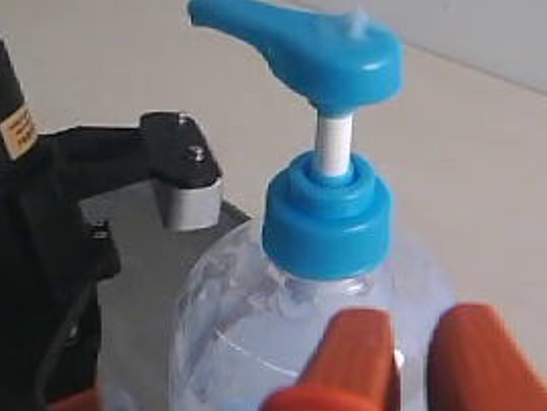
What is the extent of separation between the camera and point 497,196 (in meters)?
0.64

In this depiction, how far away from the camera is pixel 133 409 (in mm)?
496

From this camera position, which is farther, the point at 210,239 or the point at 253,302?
the point at 210,239

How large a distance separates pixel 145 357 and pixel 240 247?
0.24 meters

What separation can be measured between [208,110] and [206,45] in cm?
9.6

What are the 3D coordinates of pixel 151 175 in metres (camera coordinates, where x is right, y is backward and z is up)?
(-0.048, -0.411, 0.012)

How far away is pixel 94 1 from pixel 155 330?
0.40 metres

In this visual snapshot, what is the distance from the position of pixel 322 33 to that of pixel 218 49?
55.1 centimetres

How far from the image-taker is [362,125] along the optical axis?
70.8 cm

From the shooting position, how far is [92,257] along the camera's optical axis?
404 millimetres

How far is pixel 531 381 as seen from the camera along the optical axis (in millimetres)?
95

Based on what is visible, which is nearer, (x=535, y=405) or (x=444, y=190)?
(x=535, y=405)

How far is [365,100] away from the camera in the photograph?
24.3 cm

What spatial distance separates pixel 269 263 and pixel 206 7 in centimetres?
7.4

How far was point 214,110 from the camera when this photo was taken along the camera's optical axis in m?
0.71

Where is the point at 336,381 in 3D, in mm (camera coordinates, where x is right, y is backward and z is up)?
(6, -98, -17)

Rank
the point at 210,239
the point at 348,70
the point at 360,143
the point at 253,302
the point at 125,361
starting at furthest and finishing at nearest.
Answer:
the point at 360,143 → the point at 210,239 → the point at 125,361 → the point at 253,302 → the point at 348,70

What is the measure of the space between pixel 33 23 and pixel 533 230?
429mm

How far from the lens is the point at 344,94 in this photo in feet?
0.80

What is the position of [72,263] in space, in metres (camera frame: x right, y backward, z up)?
(-0.075, -0.397, -0.021)

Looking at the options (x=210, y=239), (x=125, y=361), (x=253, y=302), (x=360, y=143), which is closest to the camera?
(x=253, y=302)

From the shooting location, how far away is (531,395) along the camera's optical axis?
9.4cm

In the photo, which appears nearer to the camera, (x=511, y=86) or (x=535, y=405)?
(x=535, y=405)
